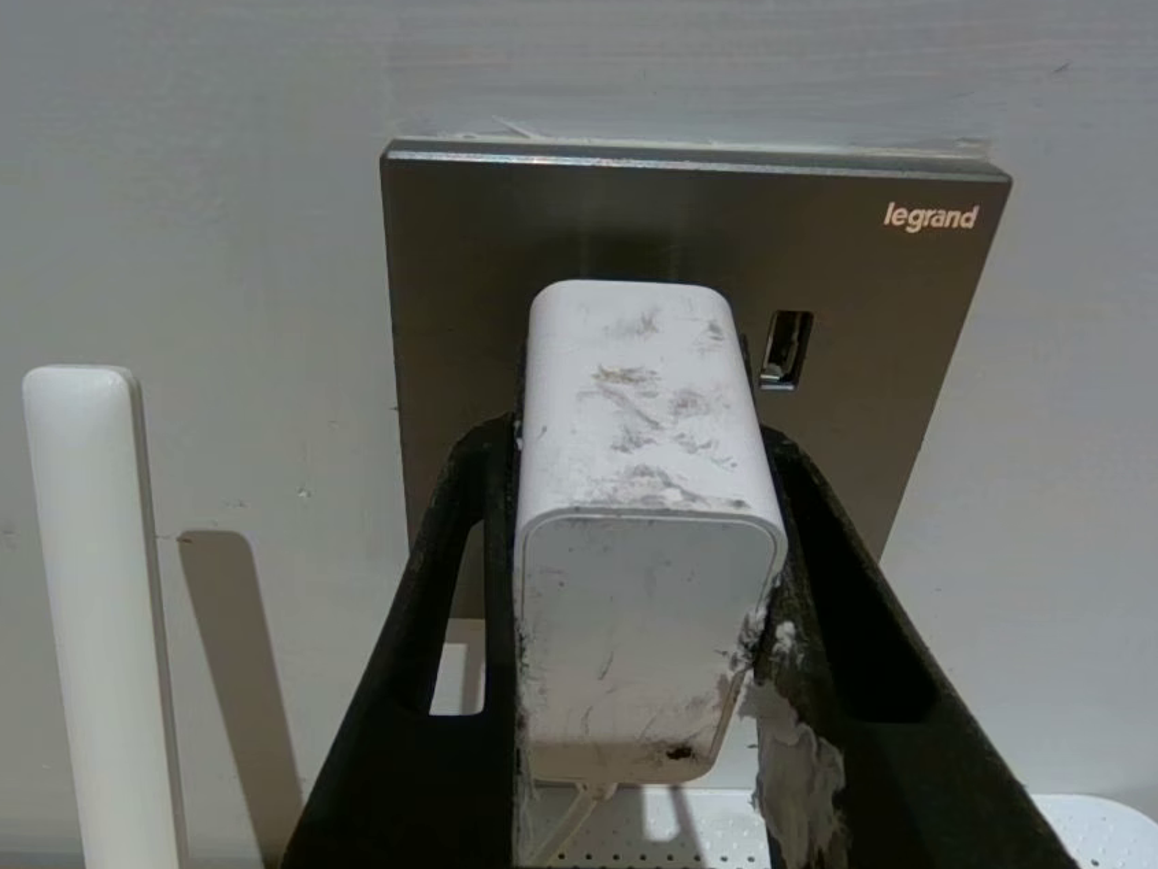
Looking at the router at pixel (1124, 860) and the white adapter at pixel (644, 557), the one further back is the router.
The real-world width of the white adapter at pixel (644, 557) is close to 1.2 in.
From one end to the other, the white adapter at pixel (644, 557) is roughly 2.7 in.
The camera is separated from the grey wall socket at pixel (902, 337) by 5.5 in.
